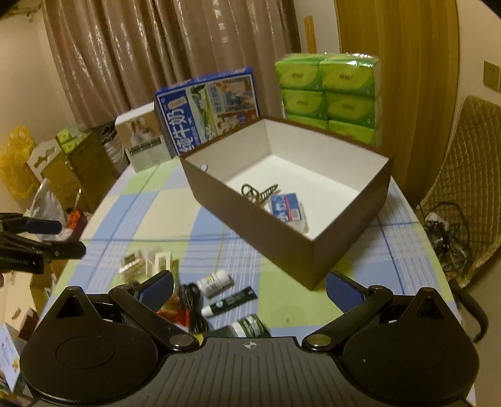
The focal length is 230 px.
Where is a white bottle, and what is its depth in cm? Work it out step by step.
Location: (214, 282)
Edge pixels: (200, 291), (230, 275)
Apparent span = √((230 − 200)² + (291 − 275)²) = 34 px
True span ≈ 5.2 cm
Distance from the camera = focal length × true span / apparent span = 230 × 5.2 / 34 = 35.2 cm
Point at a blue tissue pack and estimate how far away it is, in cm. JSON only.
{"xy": [286, 208], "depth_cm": 41.7}
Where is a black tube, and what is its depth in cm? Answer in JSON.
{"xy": [230, 302], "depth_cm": 32.8}
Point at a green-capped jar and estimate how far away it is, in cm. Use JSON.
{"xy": [247, 326], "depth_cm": 27.2}
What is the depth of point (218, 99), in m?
0.581
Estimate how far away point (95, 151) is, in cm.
121.4
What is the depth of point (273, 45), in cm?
116.3
